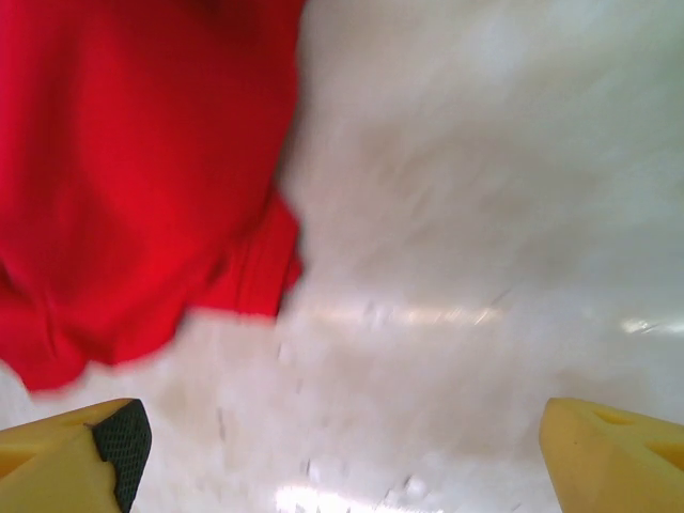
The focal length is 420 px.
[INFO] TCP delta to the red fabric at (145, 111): left: 7.8 cm / up: 5.4 cm / forward: 10.6 cm
